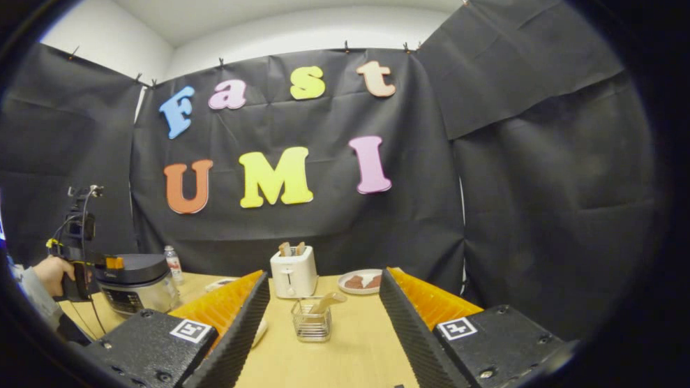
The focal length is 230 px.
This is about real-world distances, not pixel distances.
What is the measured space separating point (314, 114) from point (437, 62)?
80.3cm

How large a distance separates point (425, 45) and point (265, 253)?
5.311 feet

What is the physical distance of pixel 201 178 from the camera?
3.167 ft

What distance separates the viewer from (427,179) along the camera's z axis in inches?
42.31

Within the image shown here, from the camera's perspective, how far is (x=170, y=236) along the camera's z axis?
0.892 meters

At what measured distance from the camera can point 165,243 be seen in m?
0.880

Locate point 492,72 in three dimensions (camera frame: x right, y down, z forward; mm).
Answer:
(664, -573, 678)

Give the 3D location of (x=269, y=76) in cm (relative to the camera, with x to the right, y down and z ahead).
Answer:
(-41.1, -76.0, 106.8)

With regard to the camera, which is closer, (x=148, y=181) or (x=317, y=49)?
(x=148, y=181)

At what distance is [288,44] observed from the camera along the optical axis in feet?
4.108

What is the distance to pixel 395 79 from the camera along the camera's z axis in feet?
3.717

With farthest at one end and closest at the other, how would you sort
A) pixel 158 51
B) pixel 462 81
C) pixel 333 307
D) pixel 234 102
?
pixel 158 51, pixel 234 102, pixel 462 81, pixel 333 307

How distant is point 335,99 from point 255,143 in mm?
503

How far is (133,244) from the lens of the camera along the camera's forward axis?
780mm

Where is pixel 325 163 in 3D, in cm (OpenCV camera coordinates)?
(-9.2, -16.5, 107.0)

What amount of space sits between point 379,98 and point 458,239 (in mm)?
945

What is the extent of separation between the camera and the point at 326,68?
1.124 metres

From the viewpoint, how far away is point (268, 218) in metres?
1.004

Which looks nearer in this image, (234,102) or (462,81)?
(462,81)

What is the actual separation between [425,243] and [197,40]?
8.483 feet

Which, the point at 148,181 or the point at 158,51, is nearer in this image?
the point at 148,181

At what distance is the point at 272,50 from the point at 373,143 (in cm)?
100.2

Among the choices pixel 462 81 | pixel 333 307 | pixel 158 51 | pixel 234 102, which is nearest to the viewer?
pixel 333 307
